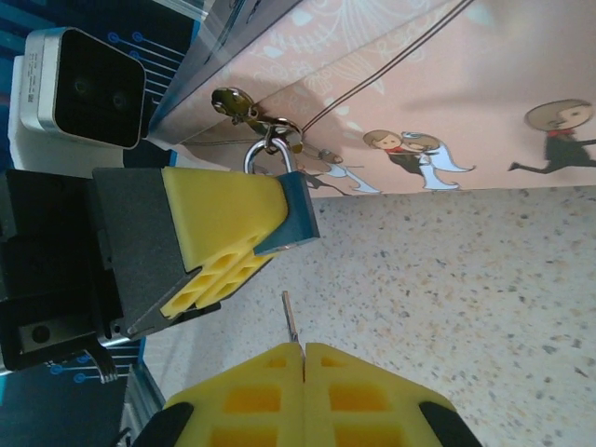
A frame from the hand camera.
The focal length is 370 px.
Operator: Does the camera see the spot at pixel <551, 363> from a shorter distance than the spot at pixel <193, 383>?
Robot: yep
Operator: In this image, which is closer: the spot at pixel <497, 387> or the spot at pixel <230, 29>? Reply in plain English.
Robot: Comparing the spot at pixel <497, 387> and the spot at pixel <230, 29>, the smaller distance from the camera belongs to the spot at pixel <230, 29>.
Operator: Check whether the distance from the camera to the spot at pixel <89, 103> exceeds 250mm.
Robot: nope
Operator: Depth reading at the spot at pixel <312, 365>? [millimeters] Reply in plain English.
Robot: The z-distance from the camera to the spot at pixel <312, 365> is 77mm.
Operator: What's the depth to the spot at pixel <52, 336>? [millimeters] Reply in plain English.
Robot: The spot at pixel <52, 336> lies at roughly 127mm from the camera.
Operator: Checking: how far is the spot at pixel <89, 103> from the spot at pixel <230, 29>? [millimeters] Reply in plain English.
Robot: The segment joining the spot at pixel <89, 103> and the spot at pixel <230, 29> has a length of 77mm.
